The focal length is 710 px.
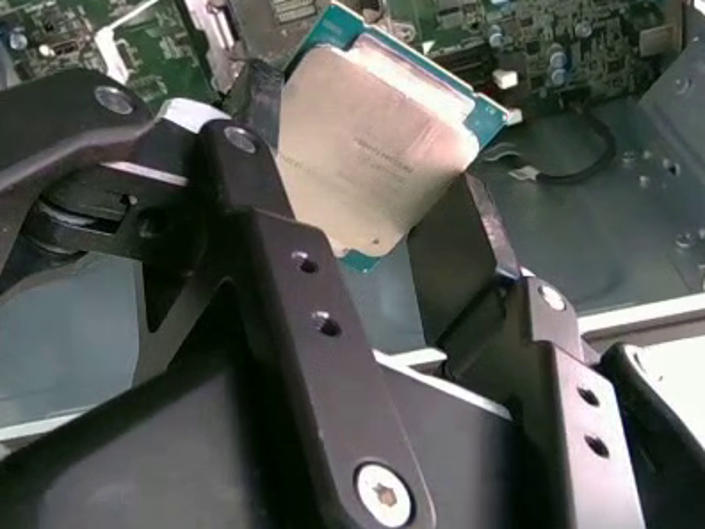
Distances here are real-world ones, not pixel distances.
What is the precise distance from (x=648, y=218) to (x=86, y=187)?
245 millimetres

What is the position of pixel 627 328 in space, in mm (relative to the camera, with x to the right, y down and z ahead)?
(93, 21, 249)

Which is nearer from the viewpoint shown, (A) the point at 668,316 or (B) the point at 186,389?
(B) the point at 186,389

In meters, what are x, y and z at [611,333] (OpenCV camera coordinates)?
(0.088, 0.023, 0.250)

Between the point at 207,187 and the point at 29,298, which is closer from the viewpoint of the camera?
the point at 207,187

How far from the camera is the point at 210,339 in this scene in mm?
91

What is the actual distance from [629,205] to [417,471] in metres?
0.255

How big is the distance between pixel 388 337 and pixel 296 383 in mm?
203

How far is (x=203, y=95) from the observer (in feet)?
1.139

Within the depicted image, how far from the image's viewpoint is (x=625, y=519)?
0.263 feet

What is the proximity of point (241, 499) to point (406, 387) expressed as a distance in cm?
3.0

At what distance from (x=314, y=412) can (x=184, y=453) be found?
1.2cm

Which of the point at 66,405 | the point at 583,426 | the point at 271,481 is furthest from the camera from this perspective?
the point at 66,405

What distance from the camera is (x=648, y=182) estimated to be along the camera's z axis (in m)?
0.302

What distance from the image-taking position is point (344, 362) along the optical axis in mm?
76

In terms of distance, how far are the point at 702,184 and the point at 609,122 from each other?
0.093 metres

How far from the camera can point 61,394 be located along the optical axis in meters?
0.285

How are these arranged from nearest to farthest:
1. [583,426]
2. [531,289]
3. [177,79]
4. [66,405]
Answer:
1. [583,426]
2. [531,289]
3. [66,405]
4. [177,79]

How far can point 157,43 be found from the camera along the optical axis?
12.96 inches

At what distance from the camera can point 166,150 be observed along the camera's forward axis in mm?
106

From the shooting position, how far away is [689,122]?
0.273 m

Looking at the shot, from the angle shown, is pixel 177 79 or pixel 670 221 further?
pixel 177 79

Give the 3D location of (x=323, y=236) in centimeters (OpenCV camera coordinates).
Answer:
(-0.4, -0.4, 9.4)
